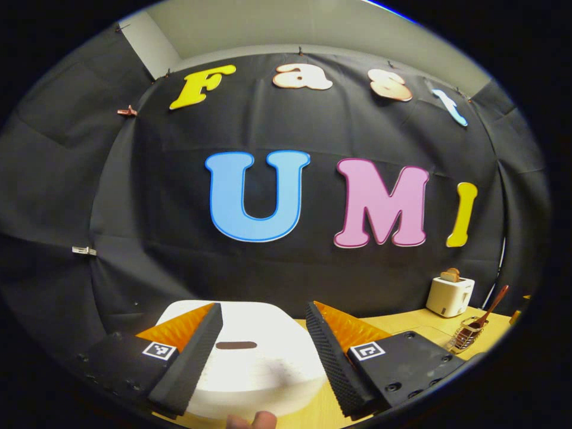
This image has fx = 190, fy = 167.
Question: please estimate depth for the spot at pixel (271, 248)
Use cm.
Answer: 57.6 cm

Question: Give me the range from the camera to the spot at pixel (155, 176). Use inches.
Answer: 22.9 in

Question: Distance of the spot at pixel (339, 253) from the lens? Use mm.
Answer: 570 mm

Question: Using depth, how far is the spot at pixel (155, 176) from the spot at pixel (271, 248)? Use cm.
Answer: 52.7 cm

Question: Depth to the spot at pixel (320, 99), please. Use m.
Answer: 0.560 m

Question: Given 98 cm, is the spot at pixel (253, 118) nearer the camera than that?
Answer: yep

